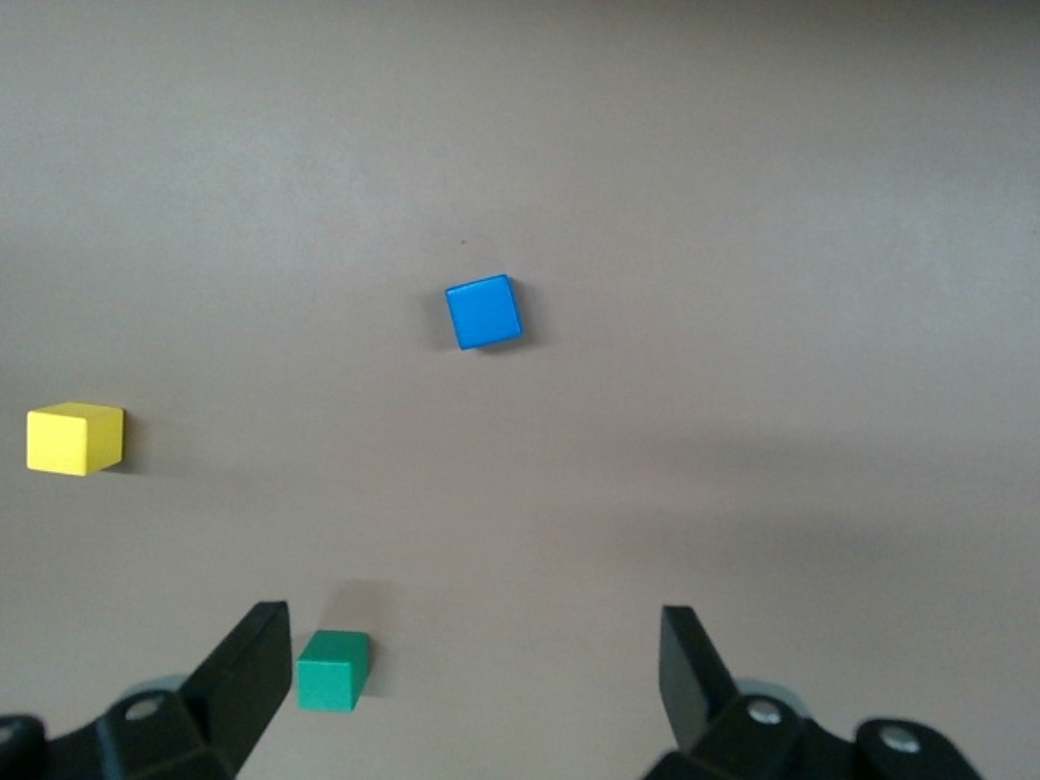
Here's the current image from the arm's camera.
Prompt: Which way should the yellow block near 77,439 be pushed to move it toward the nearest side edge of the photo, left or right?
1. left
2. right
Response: 1. left

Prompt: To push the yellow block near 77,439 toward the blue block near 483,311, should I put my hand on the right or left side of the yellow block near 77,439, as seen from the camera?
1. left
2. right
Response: 1. left

